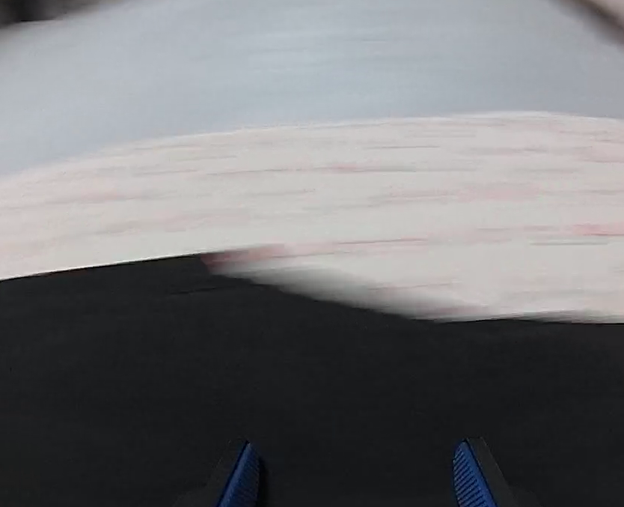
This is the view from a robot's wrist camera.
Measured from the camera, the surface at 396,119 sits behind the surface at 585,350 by 6 inches.
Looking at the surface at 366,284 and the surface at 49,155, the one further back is the surface at 49,155.
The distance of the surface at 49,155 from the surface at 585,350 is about 17 inches.
